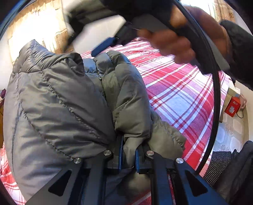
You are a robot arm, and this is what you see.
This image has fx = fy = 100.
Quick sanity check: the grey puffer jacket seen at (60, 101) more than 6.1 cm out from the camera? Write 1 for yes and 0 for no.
1

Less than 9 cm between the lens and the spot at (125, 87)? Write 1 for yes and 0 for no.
0

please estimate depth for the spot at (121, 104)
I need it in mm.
The camera is 115 mm from the spot at (121, 104).

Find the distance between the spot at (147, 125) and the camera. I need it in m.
0.101 m.

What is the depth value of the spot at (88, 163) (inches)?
Roughly 2.5 in from the viewpoint.

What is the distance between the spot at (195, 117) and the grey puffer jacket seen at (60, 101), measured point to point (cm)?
Somewhere around 21.4 cm.

